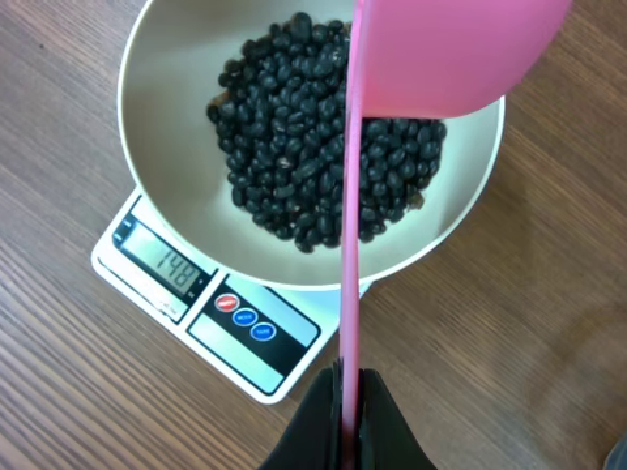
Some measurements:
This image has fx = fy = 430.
shallower of the bowl at pixel [166, 183] and the surface at [167, 419]: the bowl at pixel [166, 183]
camera-to-surface at [457, 340] distance: 27.1 centimetres
the bowl at pixel [166, 183] → the surface at [167, 419] length: 16.9 centimetres
